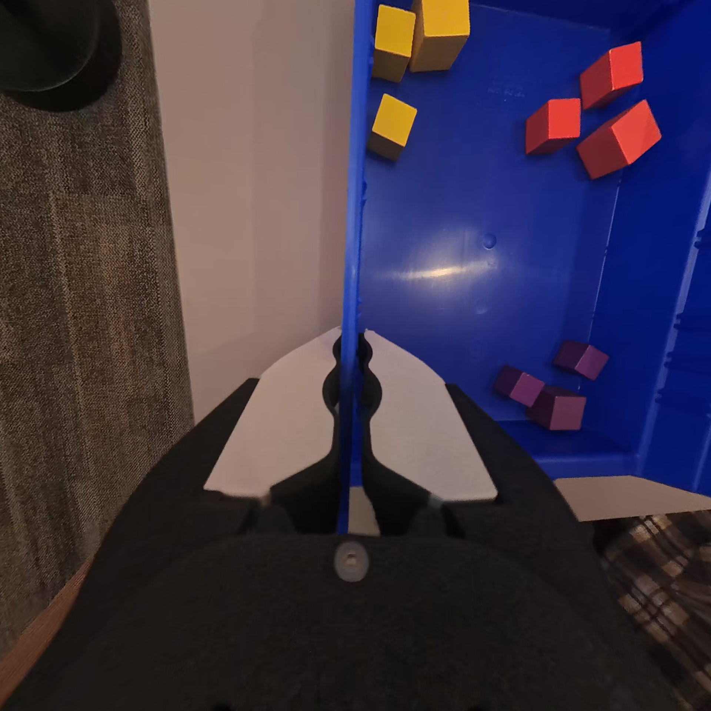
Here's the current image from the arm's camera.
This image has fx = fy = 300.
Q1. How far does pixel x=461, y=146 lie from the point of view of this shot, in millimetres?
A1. ~188 mm

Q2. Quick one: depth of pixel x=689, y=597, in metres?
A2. ~0.301 m

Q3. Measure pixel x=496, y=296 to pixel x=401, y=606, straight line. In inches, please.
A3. ~8.0 in

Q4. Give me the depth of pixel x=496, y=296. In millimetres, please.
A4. ~208 mm

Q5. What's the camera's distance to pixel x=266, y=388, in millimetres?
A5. ~91 mm

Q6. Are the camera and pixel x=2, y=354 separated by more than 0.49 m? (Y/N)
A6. Y

